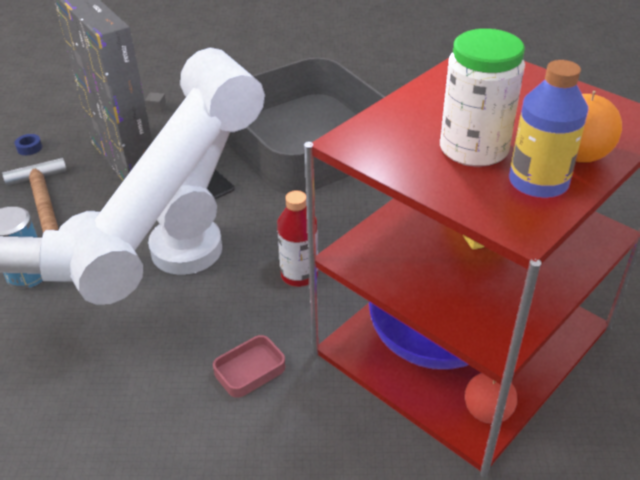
the bottle seen at x=549, y=132 depth value (cm) = 71
estimated 3D distance, point x=333, y=169 to the bottle seen at x=549, y=132 (cm) = 68
viewer distance to the jar seen at x=482, y=96 (cm) = 74
camera range to the tray seen at x=249, y=366 (cm) = 106
dist the tray seen at x=249, y=366 to point x=522, y=391 (cm) = 38
